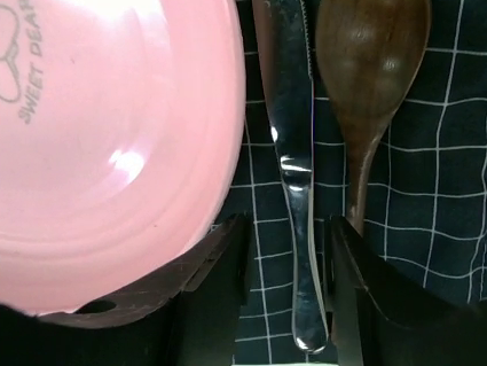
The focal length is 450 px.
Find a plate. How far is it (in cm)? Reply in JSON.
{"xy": [86, 78], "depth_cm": 14.9}
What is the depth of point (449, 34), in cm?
13.0
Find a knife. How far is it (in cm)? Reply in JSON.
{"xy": [280, 22], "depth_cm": 12.8}
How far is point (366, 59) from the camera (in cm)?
13.0
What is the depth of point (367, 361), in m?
0.064
